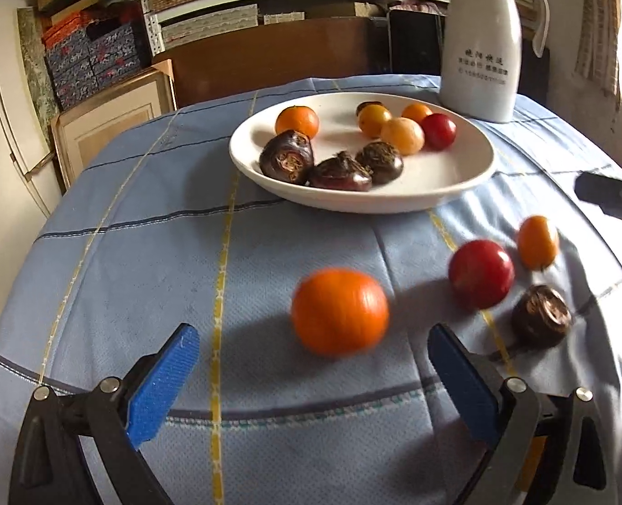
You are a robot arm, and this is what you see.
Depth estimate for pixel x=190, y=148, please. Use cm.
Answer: 33 cm
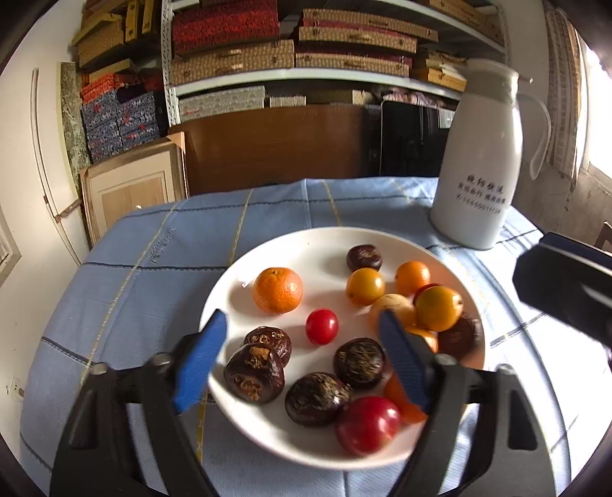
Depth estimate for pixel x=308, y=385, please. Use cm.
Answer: 14 cm
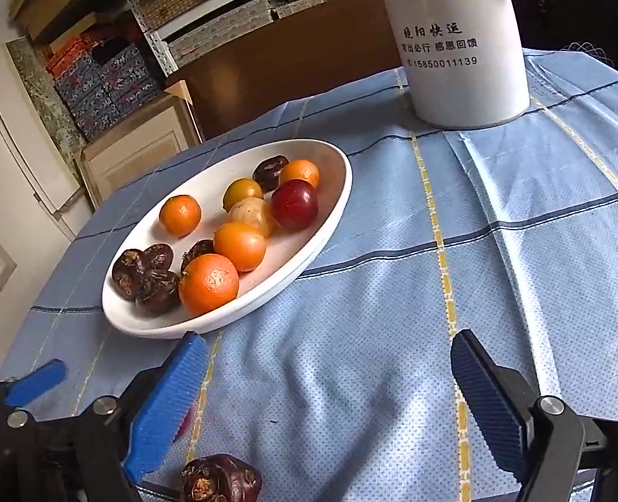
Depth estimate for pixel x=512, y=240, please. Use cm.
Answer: 19 cm
